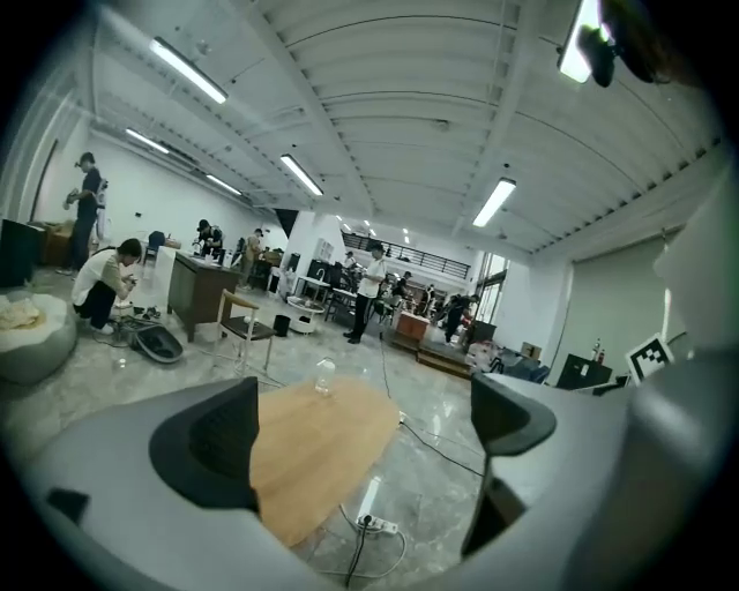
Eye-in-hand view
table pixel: 319,444
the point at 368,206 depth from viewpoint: 3.5 m
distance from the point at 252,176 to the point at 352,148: 3.2 m
